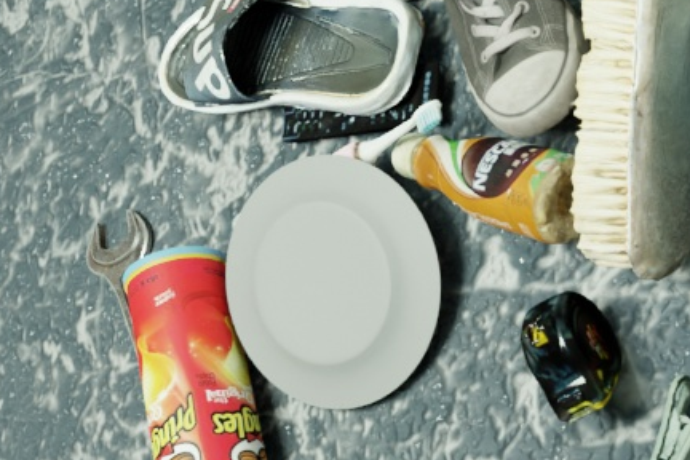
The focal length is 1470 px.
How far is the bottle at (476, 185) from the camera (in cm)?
98.6
